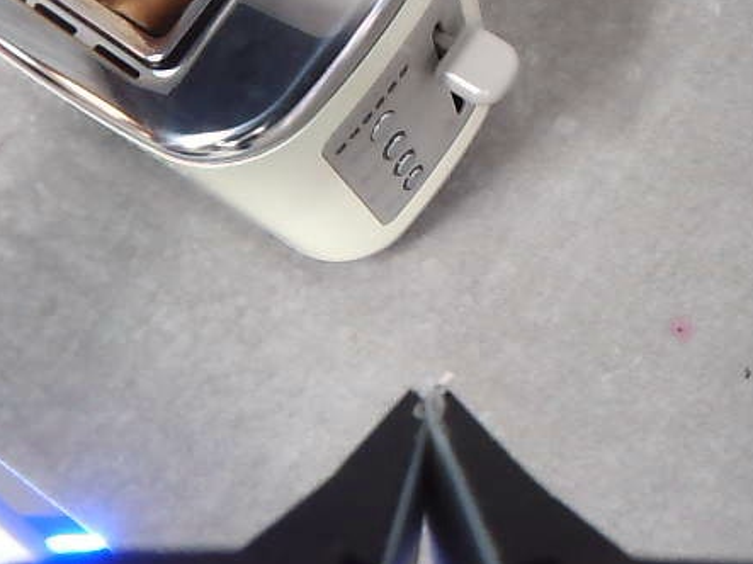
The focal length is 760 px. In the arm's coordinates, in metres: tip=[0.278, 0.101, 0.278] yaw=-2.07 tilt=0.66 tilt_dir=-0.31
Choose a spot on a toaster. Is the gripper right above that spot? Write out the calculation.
Toaster: at (264, 16)
Spot straight below the gripper: (507, 450)
Offset right in the image: about -0.070 m
Offset up in the image: about 0.135 m
Image right, in the arm's axes = (cos(yaw), sin(yaw)) = (cos(-2.07), sin(-2.07)) = (-0.479, -0.878)
Image up, in the arm's axes = (-sin(yaw), cos(yaw)) = (0.878, -0.479)
Move = offset right * image right + offset up * image up = -0.070 * (-0.479, -0.878) + 0.135 * (0.878, -0.479) = (0.152, -0.003) m
Target = tip + move = (0.278, 0.101) + (0.152, -0.003) = (0.430, 0.098) m
Distance to move = sqrt(0.152^2 + (-0.003)^2) = 0.152 m
Lined up (within 0.02 m)? 0.152 >= 0.02, so no
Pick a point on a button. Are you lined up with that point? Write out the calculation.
Button: at (384, 121)
Spot straight below the gripper: (507, 450)
Offset right in the image: about -0.040 m
Offset up in the image: about 0.121 m
Image right, in the arm's axes = (cos(yaw), sin(yaw)) = (cos(-2.07), sin(-2.07)) = (-0.479, -0.878)
Image up, in the arm's axes = (-sin(yaw), cos(yaw)) = (0.878, -0.479)
Move = offset right * image right + offset up * image up = -0.040 * (-0.479, -0.878) + 0.121 * (0.878, -0.479) = (0.125, -0.023) m
Target = tip + move = (0.278, 0.101) + (0.125, -0.023) = (0.403, 0.078) m
Distance to move = sqrt(0.125^2 + (-0.023)^2) = 0.127 m
Lined up (within 0.02 m)? 0.127 >= 0.02, so no
